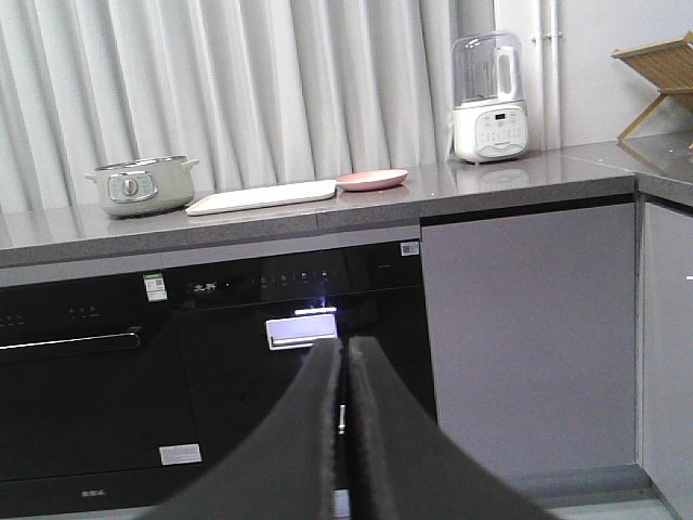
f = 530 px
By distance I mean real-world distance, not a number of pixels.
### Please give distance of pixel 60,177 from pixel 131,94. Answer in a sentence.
The segment joining pixel 60,177 and pixel 131,94 has a length of 0.40 m.

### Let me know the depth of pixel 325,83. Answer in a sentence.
From the viewpoint of this photo, pixel 325,83 is 1.74 m away.

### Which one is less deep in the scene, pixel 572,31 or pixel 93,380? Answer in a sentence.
Comparing pixel 572,31 with pixel 93,380, the nearer to the camera is pixel 93,380.

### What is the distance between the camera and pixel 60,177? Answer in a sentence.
Looking through the camera, pixel 60,177 is about 1.86 m away.

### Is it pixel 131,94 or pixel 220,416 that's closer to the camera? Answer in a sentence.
In the comparison between pixel 131,94 and pixel 220,416, the closer to the camera is pixel 220,416.

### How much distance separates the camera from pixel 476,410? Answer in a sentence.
From the lens, pixel 476,410 is about 1.32 m away.

